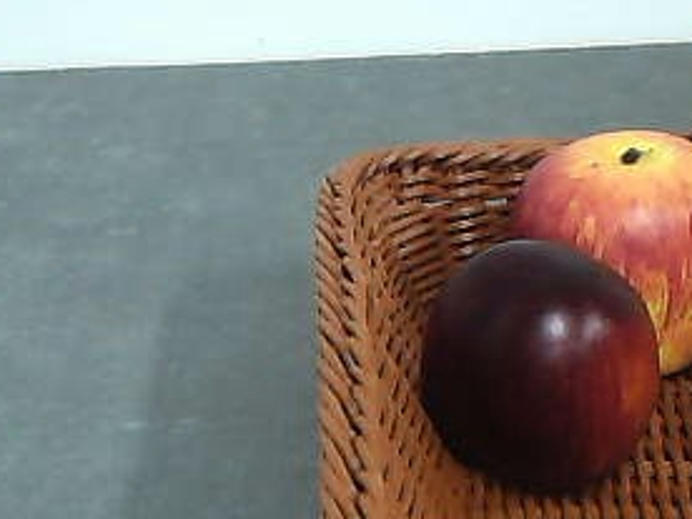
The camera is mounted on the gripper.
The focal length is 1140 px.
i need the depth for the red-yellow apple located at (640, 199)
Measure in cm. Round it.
Depth: 33 cm.
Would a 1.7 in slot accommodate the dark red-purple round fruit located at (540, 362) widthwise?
no
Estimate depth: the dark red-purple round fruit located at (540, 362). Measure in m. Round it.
It's about 0.29 m away.
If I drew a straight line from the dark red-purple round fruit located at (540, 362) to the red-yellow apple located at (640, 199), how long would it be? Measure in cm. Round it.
approx 7 cm
